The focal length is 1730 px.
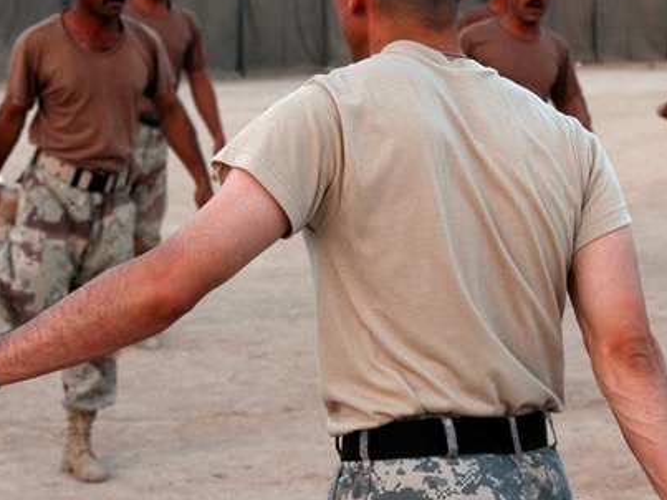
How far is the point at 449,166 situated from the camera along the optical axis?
2.76m

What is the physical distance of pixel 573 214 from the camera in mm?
2858

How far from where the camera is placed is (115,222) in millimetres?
7297

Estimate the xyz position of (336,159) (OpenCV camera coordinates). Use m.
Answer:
(0.01, -0.14, 2.70)

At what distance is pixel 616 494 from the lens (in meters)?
6.92

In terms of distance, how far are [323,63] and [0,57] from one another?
22.6ft

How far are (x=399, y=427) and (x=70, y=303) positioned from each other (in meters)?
0.56

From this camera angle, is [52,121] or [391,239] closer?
[391,239]

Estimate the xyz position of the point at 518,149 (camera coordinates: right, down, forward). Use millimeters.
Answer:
(298, -160, 2795)

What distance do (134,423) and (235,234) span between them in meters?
5.79

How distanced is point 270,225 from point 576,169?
57 cm

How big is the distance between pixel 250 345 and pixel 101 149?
3.00m

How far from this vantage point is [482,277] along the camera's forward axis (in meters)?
2.78

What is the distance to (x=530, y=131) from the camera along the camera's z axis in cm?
283

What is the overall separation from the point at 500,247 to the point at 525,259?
2.4 inches

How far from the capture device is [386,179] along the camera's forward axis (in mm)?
2718

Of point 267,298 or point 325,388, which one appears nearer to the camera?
point 325,388

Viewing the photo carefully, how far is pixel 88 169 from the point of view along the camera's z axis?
7.21 metres

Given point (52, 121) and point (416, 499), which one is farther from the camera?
point (52, 121)

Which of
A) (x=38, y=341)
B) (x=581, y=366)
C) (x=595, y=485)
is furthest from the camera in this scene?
(x=581, y=366)

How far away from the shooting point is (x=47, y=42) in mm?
7265

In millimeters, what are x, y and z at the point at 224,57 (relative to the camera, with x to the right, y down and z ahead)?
(-2173, -3829, 34711)

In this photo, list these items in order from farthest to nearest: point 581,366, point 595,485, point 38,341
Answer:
1. point 581,366
2. point 595,485
3. point 38,341
